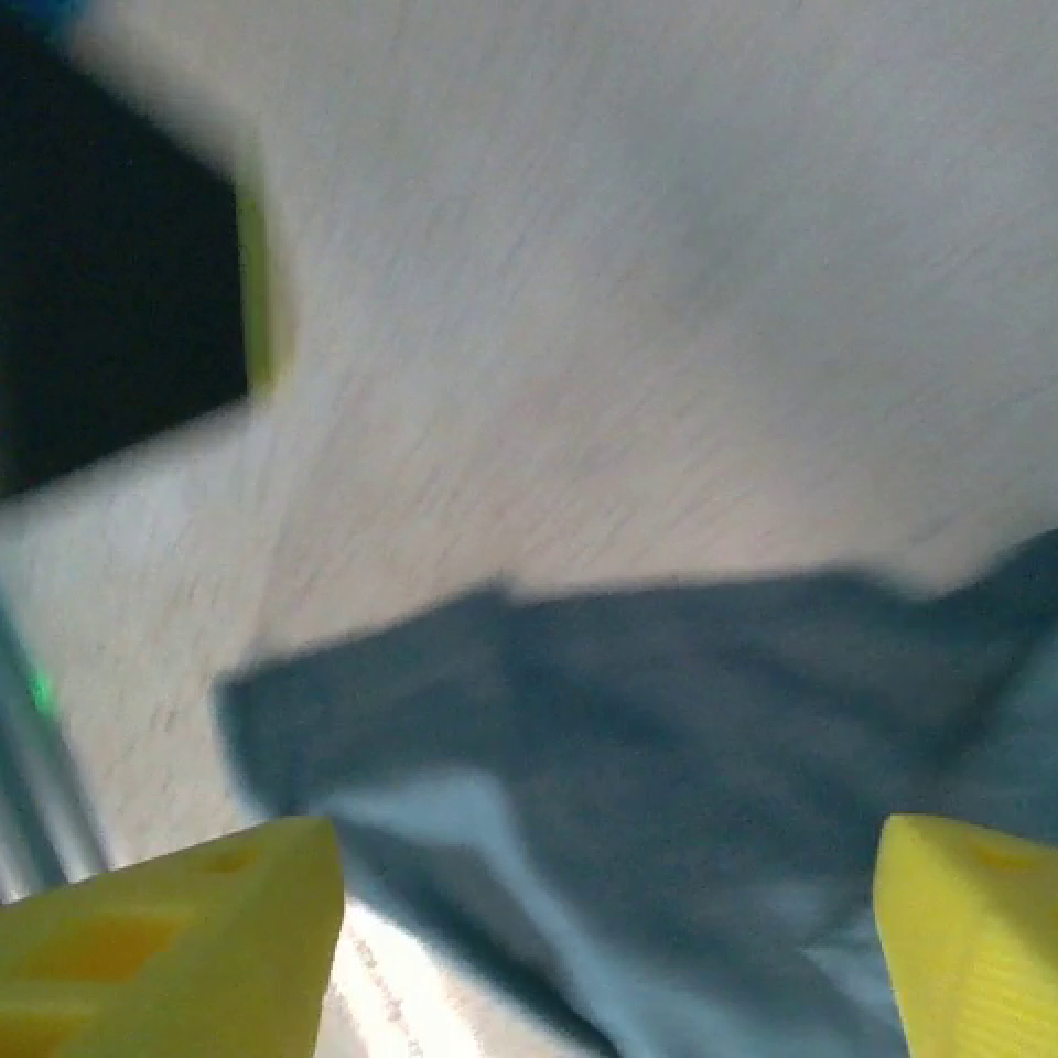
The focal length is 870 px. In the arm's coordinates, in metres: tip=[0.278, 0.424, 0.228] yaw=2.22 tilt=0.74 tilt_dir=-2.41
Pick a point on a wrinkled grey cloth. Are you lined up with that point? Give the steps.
Wrinkled grey cloth: at (622, 799)
Spot straight below the gripper: (646, 811)
Error right in the picture ≈ -0.008 m
Error up in the picture ≈ 0.003 m
Picture right, in the arm's axes = (cos(yaw), sin(yaw)) = (cos(2.22), sin(2.22)) = (-0.605, 0.797)
Picture up, in the arm's axes = (-sin(yaw), cos(yaw)) = (-0.797, -0.605)
Move = error right × picture right + error up × picture up = -0.008 × (-0.605, 0.797) + 0.003 × (-0.797, -0.605) = (0.002, -0.008) m
Target = tip + move = (0.278, 0.424) + (0.002, -0.008) = (0.280, 0.416) m
Distance to move = √(0.002² + (-0.008)²) = 0.008 m
Lined up (within 0.02 m)? 0.008 < 0.02, so yes
